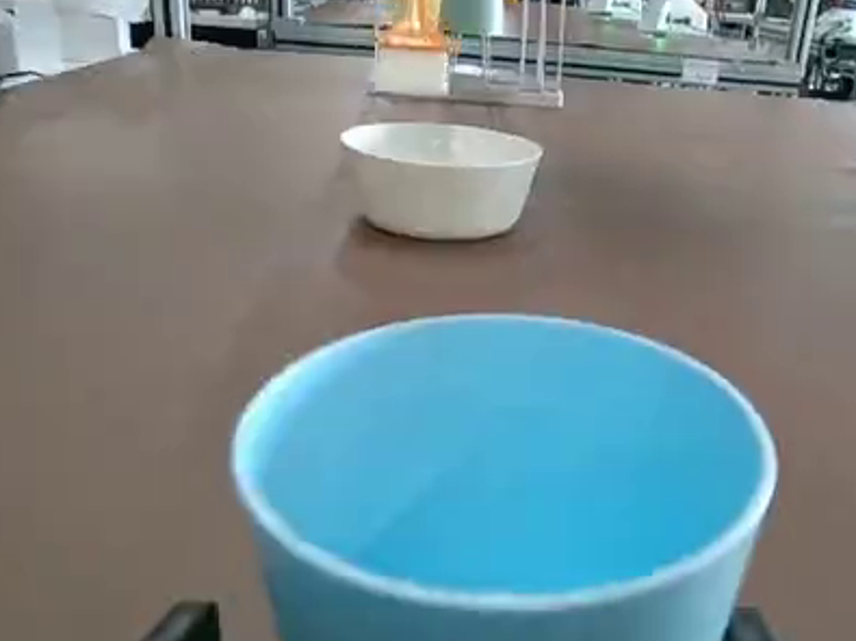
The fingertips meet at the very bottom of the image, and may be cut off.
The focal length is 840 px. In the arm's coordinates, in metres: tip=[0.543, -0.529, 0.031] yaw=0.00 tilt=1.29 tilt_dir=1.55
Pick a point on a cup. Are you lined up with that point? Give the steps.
Cup: at (503, 548)
Going straight down, the gripper lands at: (472, 618)
Offset right in the picture ≈ 0.005 m
Offset up in the picture ≈ 0.004 m
Picture right, in the arm's axes = (cos(yaw), sin(yaw)) = (cos(0.00), sin(0.00)) = (1.000, 0.000)
Picture up, in the arm's axes = (-sin(yaw), cos(yaw)) = (0.000, 1.000)
Move = offset right × picture right + offset up × picture up = 0.005 × (1.000, 0.000) + 0.004 × (0.000, 1.000) = (0.005, 0.004) m
New position = tip + move = (0.543, -0.529) + (0.005, 0.004) = (0.548, -0.525) m
Length of the move = √(0.005² + 0.004²) = 0.006 m
Lined up (within 0.02 m)? 0.006 < 0.02, so yes
